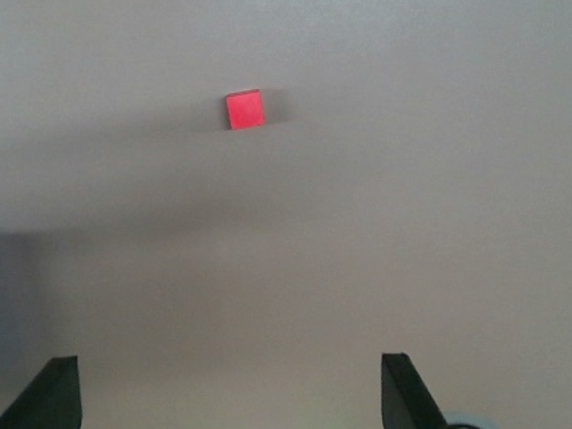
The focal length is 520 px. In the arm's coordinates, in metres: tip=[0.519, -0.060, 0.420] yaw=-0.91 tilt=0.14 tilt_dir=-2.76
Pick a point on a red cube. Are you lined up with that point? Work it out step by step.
Red cube: at (244, 110)
Where the gripper would land: (265, 137)
Offset right in the image: about -0.020 m
Offset up in the image: about 0.032 m
Image right, in the arm's axes = (cos(yaw), sin(yaw)) = (cos(-0.91), sin(-0.91)) = (0.614, -0.790)
Image up, in the arm's axes = (-sin(yaw), cos(yaw)) = (0.790, 0.614)
Move = offset right * image right + offset up * image up = -0.020 * (0.614, -0.790) + 0.032 * (0.790, 0.614) = (0.013, 0.035) m
New position = tip + move = (0.519, -0.060) + (0.013, 0.035) = (0.532, -0.025) m
Distance to move = sqrt(0.013^2 + 0.035^2) = 0.037 m
Lined up (within 0.02 m)? 0.037 >= 0.02, so no
